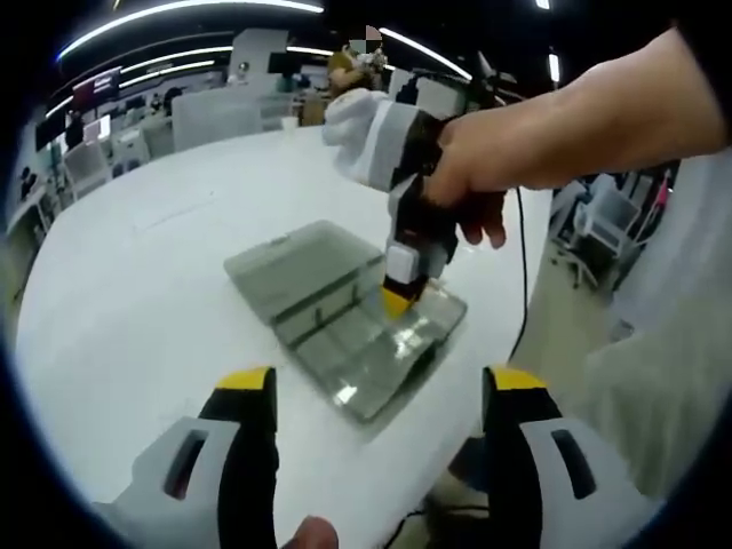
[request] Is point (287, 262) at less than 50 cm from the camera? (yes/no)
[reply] yes
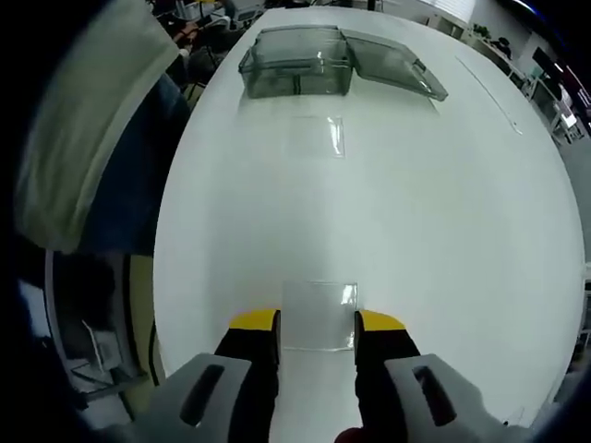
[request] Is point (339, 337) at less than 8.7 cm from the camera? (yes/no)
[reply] no
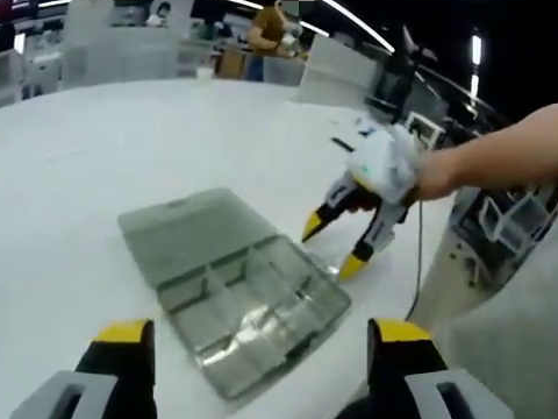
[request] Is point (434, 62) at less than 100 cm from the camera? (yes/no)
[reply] no
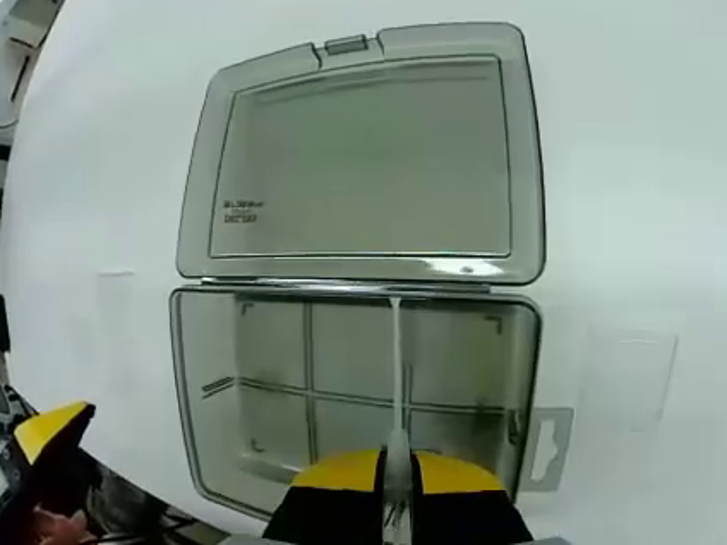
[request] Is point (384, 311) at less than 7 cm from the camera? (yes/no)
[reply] no
